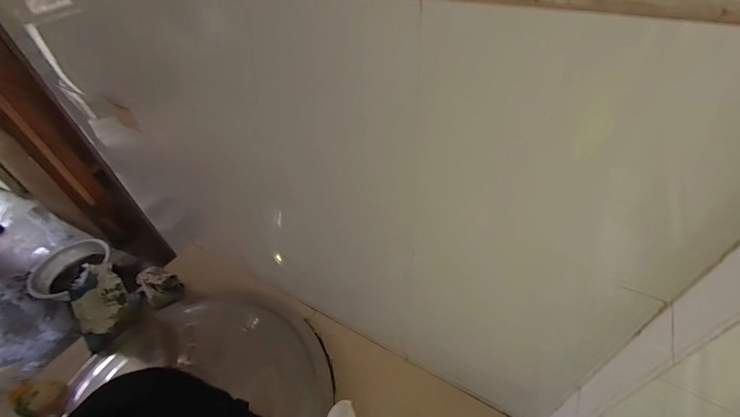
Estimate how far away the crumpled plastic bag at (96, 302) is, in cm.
100.8
